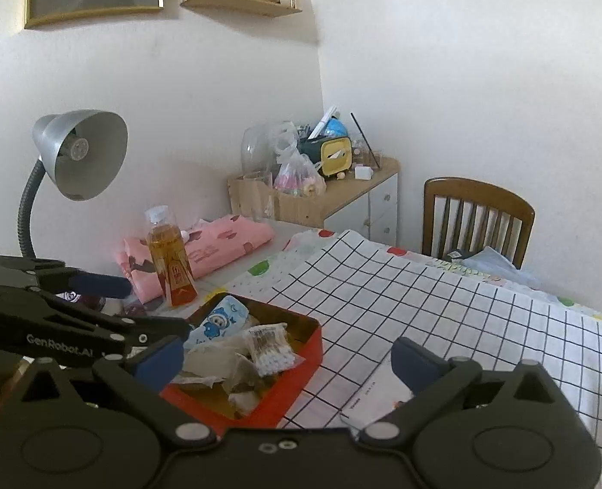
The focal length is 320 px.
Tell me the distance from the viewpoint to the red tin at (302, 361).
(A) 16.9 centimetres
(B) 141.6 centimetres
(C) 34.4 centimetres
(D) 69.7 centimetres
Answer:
C
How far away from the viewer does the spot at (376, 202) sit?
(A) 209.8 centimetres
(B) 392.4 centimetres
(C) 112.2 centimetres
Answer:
C
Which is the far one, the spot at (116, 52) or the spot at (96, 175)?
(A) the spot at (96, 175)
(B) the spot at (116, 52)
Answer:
B
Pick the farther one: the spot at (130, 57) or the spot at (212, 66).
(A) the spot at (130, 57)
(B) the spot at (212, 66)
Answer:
B
